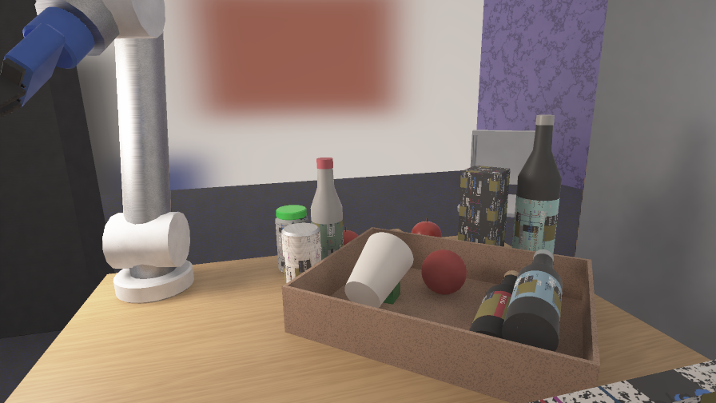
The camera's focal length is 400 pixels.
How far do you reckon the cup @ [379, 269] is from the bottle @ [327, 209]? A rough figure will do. 18 centimetres
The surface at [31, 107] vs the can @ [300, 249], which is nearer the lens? the can @ [300, 249]
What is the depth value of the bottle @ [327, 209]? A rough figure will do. 73 centimetres
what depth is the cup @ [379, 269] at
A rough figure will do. 60 centimetres
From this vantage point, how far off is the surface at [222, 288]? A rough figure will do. 75 centimetres
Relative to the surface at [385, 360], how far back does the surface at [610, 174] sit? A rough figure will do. 47 centimetres
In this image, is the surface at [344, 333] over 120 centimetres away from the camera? no
